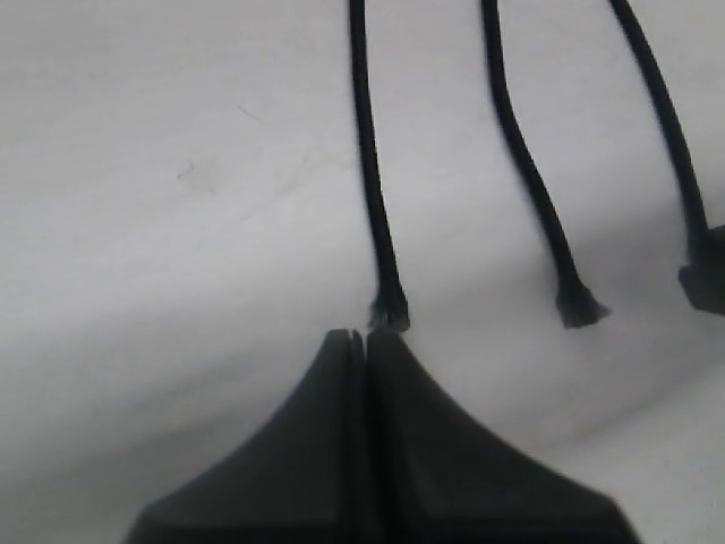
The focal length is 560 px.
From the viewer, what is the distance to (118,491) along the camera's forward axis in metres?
0.20

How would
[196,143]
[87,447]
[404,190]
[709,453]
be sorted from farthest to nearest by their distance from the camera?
1. [709,453]
2. [404,190]
3. [196,143]
4. [87,447]

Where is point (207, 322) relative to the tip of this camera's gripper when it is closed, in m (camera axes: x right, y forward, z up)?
(-0.062, 0.100, 0.002)

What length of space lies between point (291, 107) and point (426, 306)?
0.347ft

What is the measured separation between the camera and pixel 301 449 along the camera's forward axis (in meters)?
0.07

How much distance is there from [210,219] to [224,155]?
2.7 cm

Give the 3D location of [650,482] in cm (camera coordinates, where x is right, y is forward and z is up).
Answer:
(14.4, 27.9, -11.7)

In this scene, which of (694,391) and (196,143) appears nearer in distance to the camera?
(196,143)

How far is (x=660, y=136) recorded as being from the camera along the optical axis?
30.2cm

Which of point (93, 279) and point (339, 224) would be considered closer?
point (93, 279)

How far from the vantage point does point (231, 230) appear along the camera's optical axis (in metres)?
0.23

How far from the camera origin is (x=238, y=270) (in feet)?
0.74

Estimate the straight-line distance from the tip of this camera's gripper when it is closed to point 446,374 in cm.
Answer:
13.8

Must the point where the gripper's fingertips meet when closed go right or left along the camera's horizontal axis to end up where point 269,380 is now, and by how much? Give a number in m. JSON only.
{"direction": "left", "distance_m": 0.039}

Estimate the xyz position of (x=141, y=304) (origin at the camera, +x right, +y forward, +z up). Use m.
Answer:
(-0.083, 0.213, -0.022)

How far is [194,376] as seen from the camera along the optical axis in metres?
0.22

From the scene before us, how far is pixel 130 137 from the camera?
0.714 ft

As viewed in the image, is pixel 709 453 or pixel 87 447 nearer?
pixel 87 447

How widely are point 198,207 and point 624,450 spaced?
9.13 inches

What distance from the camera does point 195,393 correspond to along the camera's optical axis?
216mm

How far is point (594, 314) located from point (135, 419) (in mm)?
213

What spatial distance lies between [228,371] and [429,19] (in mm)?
184

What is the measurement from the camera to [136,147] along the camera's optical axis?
0.22 m

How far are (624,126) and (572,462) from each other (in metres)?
0.17

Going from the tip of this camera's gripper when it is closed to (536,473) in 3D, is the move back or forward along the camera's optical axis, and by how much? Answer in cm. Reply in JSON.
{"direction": "back", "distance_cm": 5.6}

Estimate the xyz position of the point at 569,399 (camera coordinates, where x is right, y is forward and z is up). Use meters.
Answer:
(0.100, 0.269, -0.073)

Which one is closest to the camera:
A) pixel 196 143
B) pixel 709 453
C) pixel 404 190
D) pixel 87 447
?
pixel 87 447
